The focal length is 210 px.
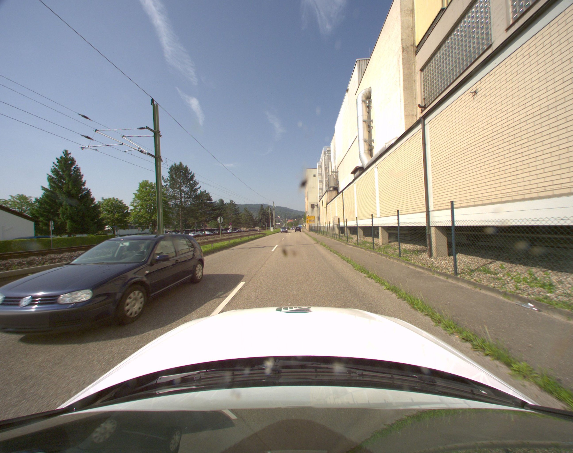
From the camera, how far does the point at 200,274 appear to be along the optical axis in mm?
6397

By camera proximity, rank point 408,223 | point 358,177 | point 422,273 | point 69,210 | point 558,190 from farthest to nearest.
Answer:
1. point 69,210
2. point 358,177
3. point 408,223
4. point 422,273
5. point 558,190

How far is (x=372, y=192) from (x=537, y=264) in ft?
28.4

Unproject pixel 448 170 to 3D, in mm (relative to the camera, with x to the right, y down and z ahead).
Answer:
(4759, -1612, 6458)

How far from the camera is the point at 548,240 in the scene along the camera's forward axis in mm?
6255

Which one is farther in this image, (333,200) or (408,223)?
(333,200)

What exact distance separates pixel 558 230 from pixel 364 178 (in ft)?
34.4

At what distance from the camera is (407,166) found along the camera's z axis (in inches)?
350

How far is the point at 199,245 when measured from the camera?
6.59m

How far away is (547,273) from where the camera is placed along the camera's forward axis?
15.2 feet

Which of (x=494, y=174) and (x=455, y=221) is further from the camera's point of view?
(x=455, y=221)

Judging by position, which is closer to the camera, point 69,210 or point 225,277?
point 225,277

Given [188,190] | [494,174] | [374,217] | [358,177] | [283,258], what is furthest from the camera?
[188,190]

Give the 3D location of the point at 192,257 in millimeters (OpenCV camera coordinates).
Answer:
(-2598, 839, 5662)

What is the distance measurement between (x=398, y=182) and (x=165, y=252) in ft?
31.7

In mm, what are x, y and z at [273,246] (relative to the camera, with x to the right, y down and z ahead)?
(-1324, 1661, 16837)

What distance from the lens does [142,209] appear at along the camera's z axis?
135 feet

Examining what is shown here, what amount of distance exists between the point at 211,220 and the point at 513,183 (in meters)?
66.1

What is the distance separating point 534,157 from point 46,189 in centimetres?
4578

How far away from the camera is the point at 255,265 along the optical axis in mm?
8606

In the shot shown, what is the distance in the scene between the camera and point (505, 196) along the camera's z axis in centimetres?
470

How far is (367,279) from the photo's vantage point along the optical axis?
20.2ft

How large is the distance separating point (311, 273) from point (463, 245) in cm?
665
